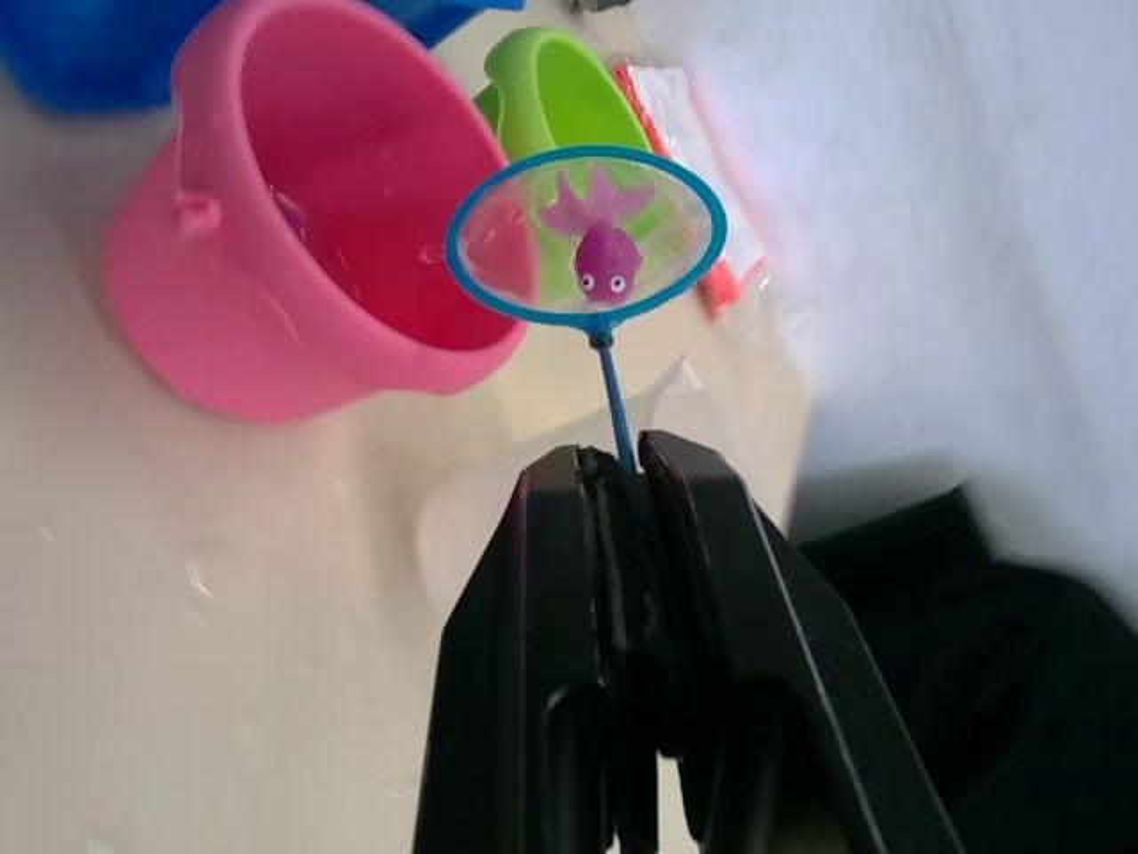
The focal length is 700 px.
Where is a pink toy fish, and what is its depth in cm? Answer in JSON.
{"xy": [607, 262], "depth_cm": 18.5}
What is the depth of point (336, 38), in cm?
19.2
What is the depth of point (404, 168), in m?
0.231
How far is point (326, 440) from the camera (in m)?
0.244
